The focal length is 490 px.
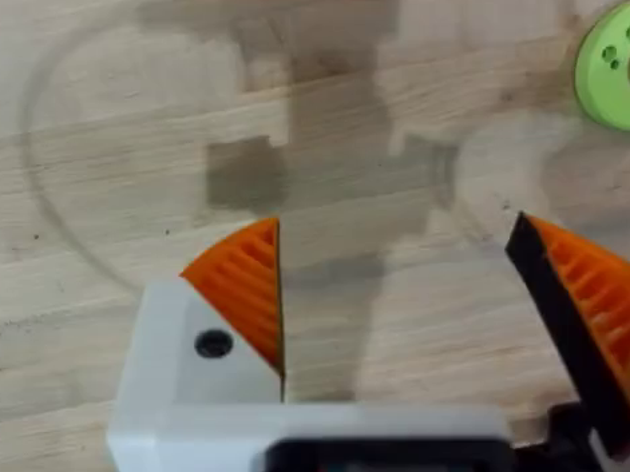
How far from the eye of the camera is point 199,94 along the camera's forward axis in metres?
0.349

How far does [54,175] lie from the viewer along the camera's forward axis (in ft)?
1.137

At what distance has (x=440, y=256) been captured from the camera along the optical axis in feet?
1.301

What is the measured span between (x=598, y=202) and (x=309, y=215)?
0.753ft

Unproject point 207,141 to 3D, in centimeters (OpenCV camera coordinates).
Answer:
(-7.9, -7.0, 35.6)

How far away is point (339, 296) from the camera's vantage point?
1.291ft

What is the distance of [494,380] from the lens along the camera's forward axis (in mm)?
427

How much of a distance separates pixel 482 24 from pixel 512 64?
38 mm

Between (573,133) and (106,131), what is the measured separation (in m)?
0.352

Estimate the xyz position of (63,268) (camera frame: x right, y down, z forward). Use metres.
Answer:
(-0.193, 0.025, 0.359)

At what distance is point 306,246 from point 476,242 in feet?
0.443

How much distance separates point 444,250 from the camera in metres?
0.396

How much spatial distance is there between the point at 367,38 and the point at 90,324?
0.301m

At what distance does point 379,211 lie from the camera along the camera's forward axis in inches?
15.09

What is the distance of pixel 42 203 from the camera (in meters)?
0.349

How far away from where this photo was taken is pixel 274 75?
353mm

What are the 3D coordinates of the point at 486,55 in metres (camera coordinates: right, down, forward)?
(0.125, -0.132, 0.370)

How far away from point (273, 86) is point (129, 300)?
0.197m
